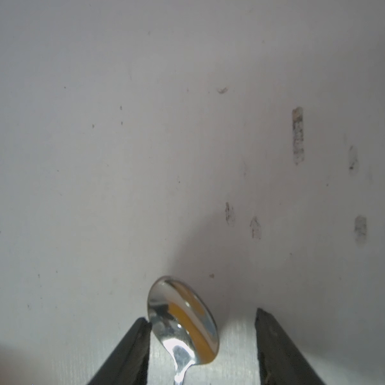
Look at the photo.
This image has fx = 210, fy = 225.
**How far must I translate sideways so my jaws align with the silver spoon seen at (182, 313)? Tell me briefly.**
Roughly 6 millimetres left for the silver spoon seen at (182, 313).

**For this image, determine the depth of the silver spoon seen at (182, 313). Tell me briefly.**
It's about 98 millimetres away.

